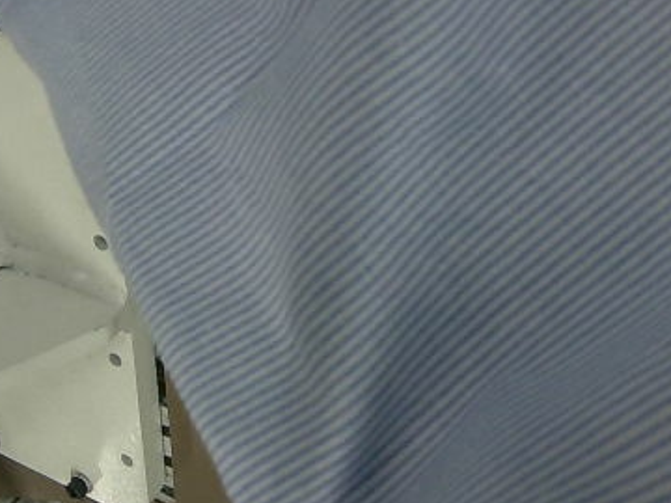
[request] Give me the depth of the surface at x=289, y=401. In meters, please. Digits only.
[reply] 0.198
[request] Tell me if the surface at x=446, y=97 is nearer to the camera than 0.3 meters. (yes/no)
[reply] Yes
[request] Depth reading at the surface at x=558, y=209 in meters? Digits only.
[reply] 0.206
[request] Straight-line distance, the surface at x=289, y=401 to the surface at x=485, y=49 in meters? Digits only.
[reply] 0.095
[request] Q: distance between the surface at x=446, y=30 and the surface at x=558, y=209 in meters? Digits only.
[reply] 0.050
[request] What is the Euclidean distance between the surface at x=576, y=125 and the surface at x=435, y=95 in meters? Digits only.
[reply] 0.034
